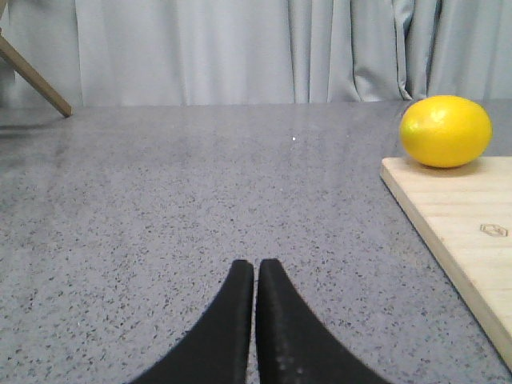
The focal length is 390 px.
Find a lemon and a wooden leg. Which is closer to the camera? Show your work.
Lemon: at (445, 130), depth ~ 33.2 cm
Wooden leg: at (10, 54), depth ~ 50.3 cm
Depths: 33.2 < 50.3
Closer: lemon
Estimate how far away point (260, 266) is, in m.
0.110
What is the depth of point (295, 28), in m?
0.679
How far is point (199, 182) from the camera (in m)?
0.404
